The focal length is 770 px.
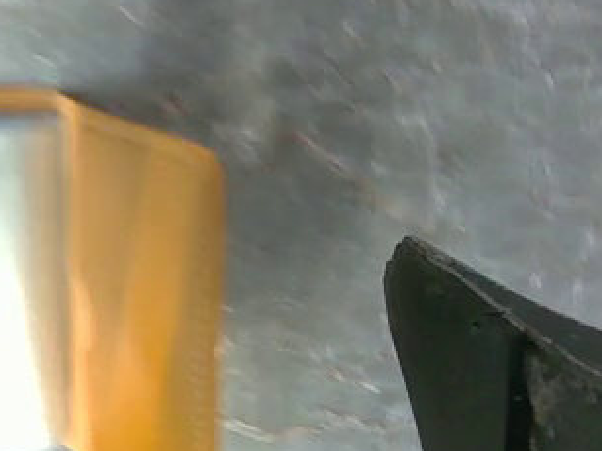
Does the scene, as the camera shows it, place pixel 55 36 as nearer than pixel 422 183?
Yes

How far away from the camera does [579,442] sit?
0.088 meters

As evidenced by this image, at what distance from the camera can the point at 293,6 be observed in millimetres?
202

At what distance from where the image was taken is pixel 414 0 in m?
0.207

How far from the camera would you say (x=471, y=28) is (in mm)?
212

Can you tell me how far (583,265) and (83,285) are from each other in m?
0.143

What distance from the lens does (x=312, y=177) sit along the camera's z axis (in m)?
0.216

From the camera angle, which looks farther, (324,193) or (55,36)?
(324,193)

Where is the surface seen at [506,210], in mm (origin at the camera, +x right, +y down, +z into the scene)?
(57, -5, 228)

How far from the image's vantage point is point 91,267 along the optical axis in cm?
21.0

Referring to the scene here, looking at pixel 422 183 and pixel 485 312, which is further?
pixel 422 183

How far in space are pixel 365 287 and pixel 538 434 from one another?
0.132 m

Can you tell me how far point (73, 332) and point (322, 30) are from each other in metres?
0.110

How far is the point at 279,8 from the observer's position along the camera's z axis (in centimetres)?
20.2

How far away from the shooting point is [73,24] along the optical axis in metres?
0.194

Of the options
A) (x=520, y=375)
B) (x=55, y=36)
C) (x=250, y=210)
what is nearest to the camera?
(x=520, y=375)

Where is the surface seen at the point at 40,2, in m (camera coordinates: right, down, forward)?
(-0.068, -0.059, 0.191)

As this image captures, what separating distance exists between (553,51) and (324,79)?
0.062 metres

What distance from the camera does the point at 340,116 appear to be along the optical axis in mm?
213

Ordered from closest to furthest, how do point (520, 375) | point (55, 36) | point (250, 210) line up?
point (520, 375) → point (55, 36) → point (250, 210)

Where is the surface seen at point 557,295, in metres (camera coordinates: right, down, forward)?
(0.073, 0.020, 0.238)

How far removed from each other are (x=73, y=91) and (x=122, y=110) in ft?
0.047

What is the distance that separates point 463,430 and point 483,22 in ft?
0.416
